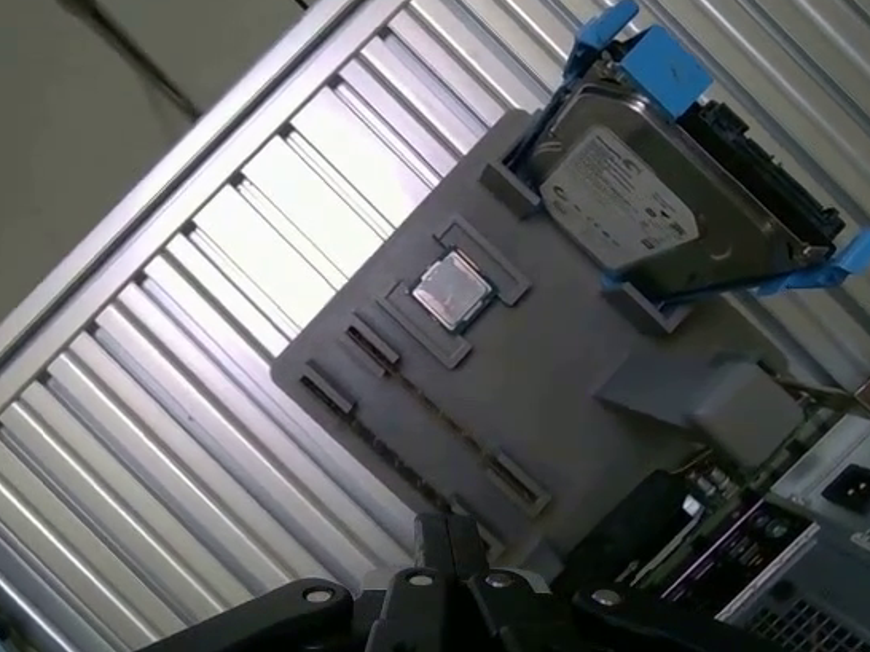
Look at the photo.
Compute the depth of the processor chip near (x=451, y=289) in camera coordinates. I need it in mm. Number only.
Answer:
338
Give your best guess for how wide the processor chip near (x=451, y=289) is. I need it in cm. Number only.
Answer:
3.5
